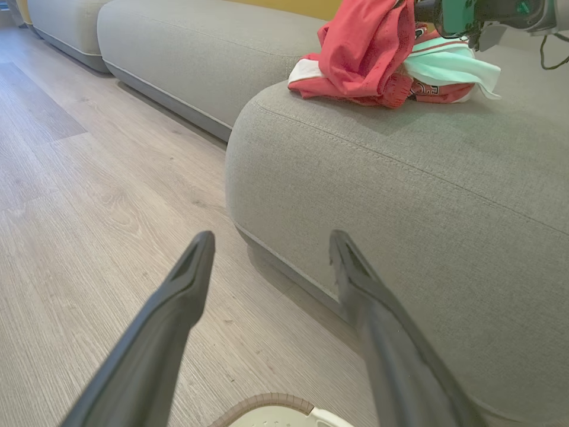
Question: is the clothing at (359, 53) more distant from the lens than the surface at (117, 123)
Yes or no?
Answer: No.

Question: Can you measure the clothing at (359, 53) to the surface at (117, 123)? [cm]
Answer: Somewhere around 103.0 cm.

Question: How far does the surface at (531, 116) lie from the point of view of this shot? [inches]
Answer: About 14.1 in.

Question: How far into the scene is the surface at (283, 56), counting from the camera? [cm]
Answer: Somewhere near 66.4 cm.

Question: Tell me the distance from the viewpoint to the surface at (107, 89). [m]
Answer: Depth: 1.293 m.

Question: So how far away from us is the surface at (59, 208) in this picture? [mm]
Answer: It's 689 mm away.

